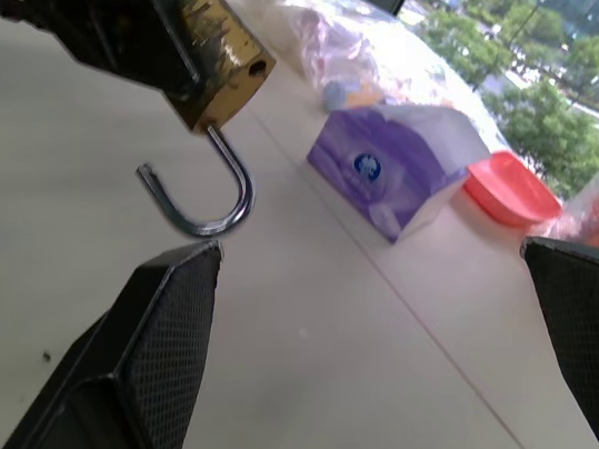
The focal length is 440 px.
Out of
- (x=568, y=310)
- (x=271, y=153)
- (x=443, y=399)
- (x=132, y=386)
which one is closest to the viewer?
(x=132, y=386)

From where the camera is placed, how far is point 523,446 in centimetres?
25.2

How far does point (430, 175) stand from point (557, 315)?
24.6cm

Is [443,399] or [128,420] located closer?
[128,420]

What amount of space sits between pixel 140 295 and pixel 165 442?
23mm

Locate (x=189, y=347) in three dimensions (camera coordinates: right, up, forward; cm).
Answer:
(-1.9, -2.2, 7.7)

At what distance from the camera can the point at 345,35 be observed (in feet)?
1.669

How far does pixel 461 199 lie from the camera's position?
47.1 cm

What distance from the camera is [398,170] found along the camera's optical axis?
0.335 m

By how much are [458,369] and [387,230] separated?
4.78 inches

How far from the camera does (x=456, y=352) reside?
0.956 ft

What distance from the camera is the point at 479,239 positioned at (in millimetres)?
424

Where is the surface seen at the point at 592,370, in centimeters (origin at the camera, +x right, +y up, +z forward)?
(5.1, -2.5, 7.4)

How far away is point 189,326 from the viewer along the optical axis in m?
0.078

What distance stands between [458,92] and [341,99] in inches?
6.94

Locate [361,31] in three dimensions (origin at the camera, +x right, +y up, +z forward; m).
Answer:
(0.075, 0.232, 0.528)

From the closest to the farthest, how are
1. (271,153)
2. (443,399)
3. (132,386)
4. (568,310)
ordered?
(132,386)
(568,310)
(443,399)
(271,153)

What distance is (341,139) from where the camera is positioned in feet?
1.170

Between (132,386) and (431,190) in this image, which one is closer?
(132,386)

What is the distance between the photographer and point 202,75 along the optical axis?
4.69 inches

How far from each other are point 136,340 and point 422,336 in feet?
0.855

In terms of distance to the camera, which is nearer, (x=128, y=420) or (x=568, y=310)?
(x=128, y=420)
